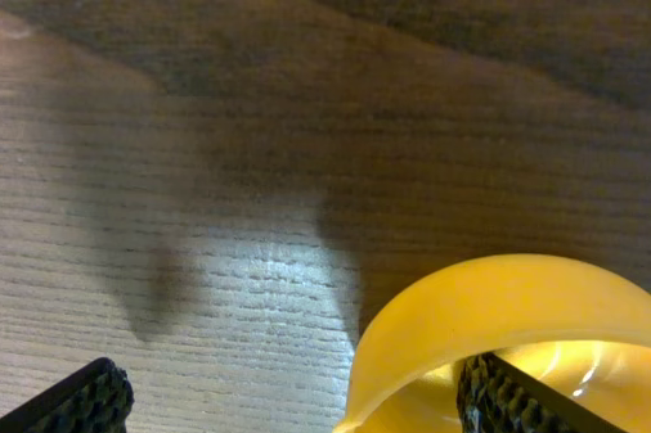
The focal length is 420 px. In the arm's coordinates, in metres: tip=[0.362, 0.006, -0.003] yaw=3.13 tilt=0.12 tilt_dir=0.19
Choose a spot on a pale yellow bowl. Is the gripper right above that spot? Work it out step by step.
Pale yellow bowl: pixel (538, 307)
Spot straight below the gripper: (295, 354)
Gap right in the picture ≈ 0.043 m
Gap up in the picture ≈ 0.030 m
Picture right, in the arm's axes = (cos(yaw), sin(yaw)) = (cos(3.13), sin(3.13)) = (-1.000, 0.012)
Picture up, in the arm's axes = (-sin(yaw), cos(yaw)) = (-0.012, -1.000)
Move = gap right × picture right + gap up × picture up = 0.043 × (-1.000, 0.012) + 0.030 × (-0.012, -1.000) = (-0.043, -0.029) m
New position = tip + move = (0.362, 0.006) + (-0.043, -0.029) = (0.319, -0.023) m
Distance to move = √((-0.043)² + (-0.029)²) = 0.052 m
Lined up (within 0.02 m)? 0.052 ≥ 0.02, so no
